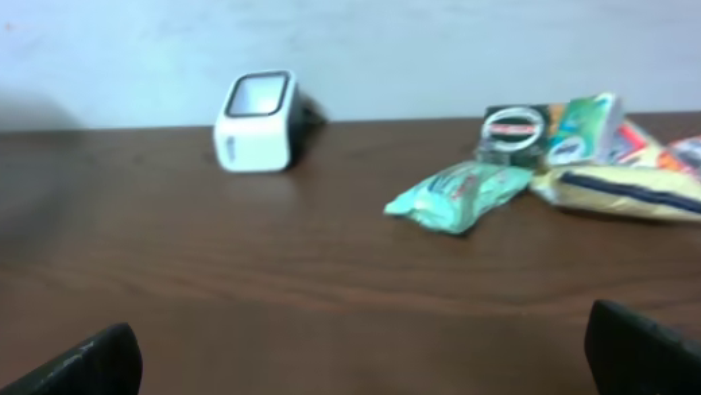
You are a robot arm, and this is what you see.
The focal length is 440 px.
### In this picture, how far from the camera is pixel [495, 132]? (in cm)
around 42.6 centimeters

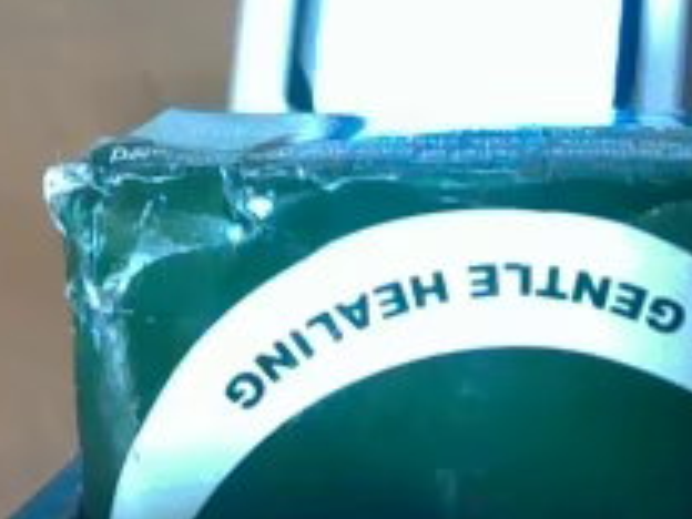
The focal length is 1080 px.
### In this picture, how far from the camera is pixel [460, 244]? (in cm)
around 6.6 centimeters

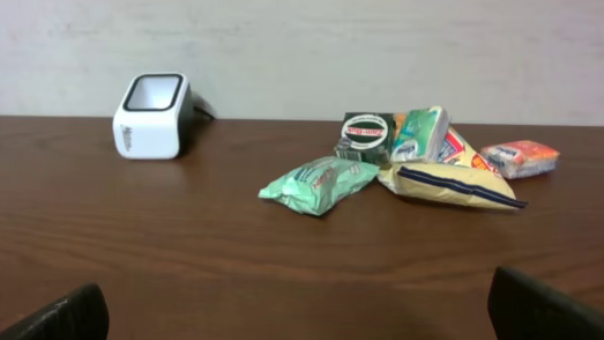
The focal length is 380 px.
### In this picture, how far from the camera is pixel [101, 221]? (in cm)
around 39.1 centimeters

